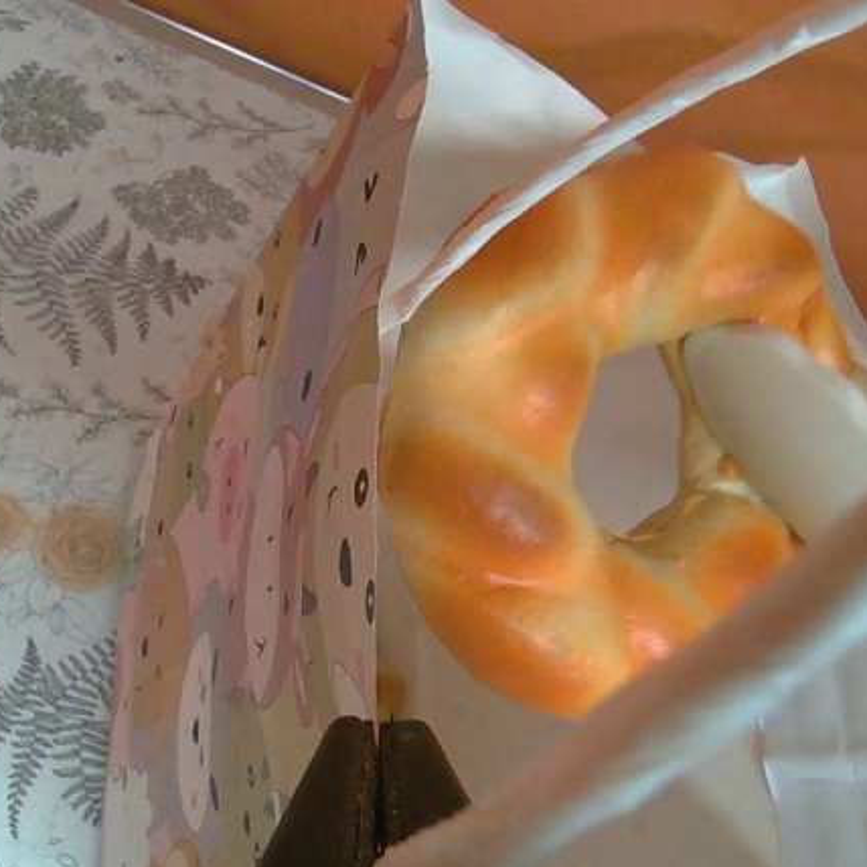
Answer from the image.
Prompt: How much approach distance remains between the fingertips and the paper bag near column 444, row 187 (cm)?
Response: Approximately 6.9 centimetres.

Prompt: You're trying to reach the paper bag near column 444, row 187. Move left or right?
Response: Right, that's it.

